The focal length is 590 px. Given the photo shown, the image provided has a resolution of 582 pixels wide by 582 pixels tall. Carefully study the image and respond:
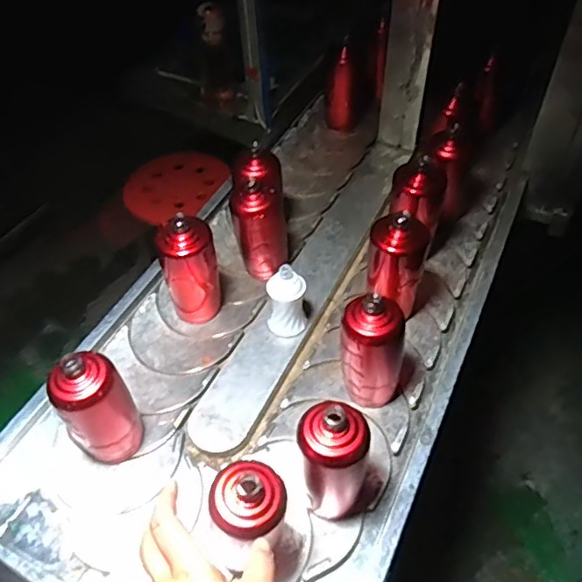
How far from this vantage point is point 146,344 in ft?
3.065

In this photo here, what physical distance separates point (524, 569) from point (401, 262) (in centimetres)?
88.0

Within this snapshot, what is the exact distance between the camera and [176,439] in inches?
31.99

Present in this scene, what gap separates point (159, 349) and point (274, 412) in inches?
8.66

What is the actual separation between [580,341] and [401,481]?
3.796 ft

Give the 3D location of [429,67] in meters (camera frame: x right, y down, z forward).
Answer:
(0.266, -0.431, 1.140)

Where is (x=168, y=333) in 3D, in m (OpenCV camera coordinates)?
(-0.196, 0.068, 0.947)

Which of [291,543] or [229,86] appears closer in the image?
[291,543]

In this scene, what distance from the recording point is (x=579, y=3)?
0.987 m

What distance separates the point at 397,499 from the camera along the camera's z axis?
0.747 metres

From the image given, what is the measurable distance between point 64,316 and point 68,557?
1.398 metres

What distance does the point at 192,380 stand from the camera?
0.879 meters

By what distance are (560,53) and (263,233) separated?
64.7cm

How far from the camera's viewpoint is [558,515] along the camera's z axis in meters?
1.440

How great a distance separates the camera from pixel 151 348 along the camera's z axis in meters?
0.930

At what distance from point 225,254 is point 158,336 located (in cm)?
20.6

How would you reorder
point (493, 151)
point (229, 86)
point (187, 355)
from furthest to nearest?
1. point (229, 86)
2. point (493, 151)
3. point (187, 355)

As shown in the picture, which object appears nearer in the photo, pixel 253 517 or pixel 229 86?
pixel 253 517

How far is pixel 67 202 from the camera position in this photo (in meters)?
1.998

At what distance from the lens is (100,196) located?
2057mm

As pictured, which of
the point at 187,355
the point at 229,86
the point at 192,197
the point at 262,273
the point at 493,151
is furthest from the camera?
the point at 192,197

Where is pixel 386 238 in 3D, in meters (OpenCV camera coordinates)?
(0.137, -0.075, 0.849)

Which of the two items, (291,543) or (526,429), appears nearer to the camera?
(291,543)
